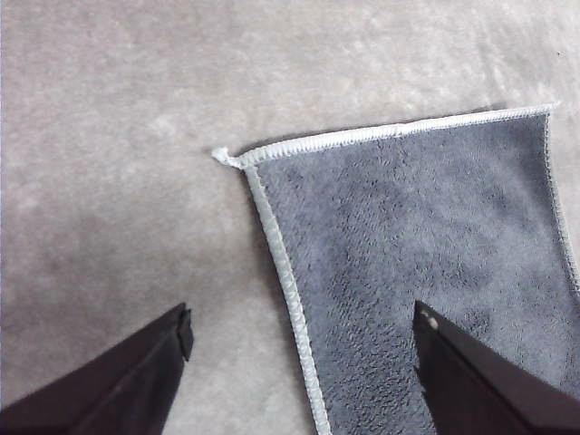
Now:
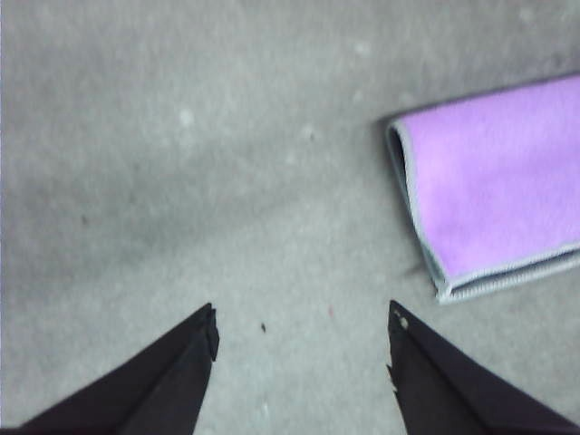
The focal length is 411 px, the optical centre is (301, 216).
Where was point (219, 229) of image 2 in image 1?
out of view
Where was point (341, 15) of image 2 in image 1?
[242, 258]
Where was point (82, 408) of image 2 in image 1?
on the gripper
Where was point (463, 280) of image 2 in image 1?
out of view
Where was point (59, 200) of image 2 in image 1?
out of view
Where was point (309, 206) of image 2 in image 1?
out of view
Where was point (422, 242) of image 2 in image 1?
out of view
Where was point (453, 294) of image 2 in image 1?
out of view
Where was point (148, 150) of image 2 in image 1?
out of view
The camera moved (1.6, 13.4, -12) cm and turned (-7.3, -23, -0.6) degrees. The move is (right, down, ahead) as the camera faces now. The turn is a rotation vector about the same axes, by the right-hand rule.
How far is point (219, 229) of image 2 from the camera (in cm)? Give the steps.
Same point in image 1: out of view, so can't triangulate
Depth ≈ 26.1 cm
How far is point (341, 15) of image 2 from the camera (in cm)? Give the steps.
Same point in image 1: (242, 258)
Lens distortion: small
Without the rotation = (242, 258) rotated by (7.3, 23, 0.6) degrees = (410, 205)
Parallax in y = 205 − 15 = 190 px
Pixels from centre = 205 − 216 = -11 px
Depth = (focal length × move down − pixels from centre × move ahead) / parallax = (411 × 13.4 − (-11) × (-12)) / 190 = (5507.4 − 132) / 190 = 5375.4 / 190 = 28.3 cm
